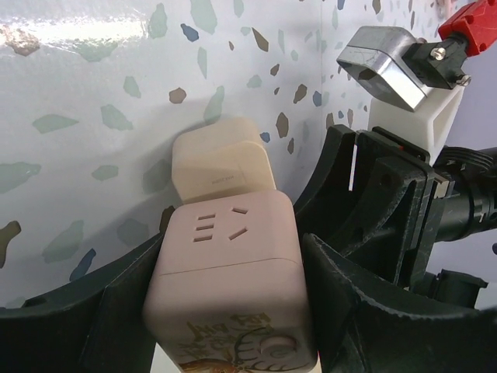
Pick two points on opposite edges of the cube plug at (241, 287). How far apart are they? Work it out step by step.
True size ≈ 5.3 cm
Opposite edges: (144, 303), (304, 278)
Size in pixels = √((304 - 144)² + (303 - 278)²) = 162 px
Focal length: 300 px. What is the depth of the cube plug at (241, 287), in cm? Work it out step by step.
Distance from the camera = focal length × true size / size in pixels = 300 × 5.3 / 162 = 9.8 cm
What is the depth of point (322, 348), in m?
0.105
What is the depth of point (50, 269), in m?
0.129
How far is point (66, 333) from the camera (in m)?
0.063
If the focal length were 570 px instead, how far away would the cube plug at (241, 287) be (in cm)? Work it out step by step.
Distance from the camera = focal length × true size / size in pixels = 570 × 5.3 / 162 = 18.6 cm
